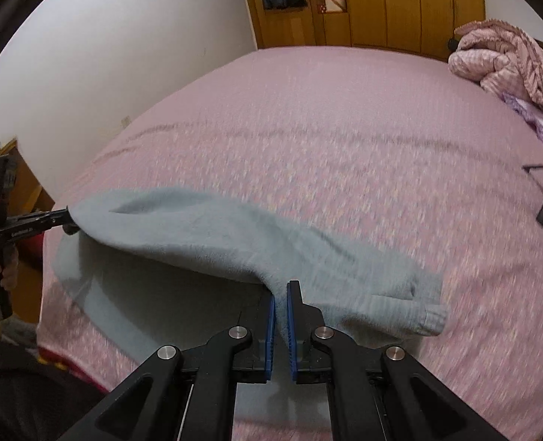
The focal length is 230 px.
The surface at x=353, y=104 is how far from the camera? Round it. Say it as you would aloud. -> Eighteen inches
From this vantage point, how far off is the surface at x=326, y=201? Round it. Say it as you would aloud. -> Eleven inches
Guess how far the surface at x=219, y=156 is from the lens. Round it. Say it as you would aloud. -> Fifteen inches
please estimate depth for the surface at x=234, y=335
Round it. Say it as you would aloud. -> Three inches
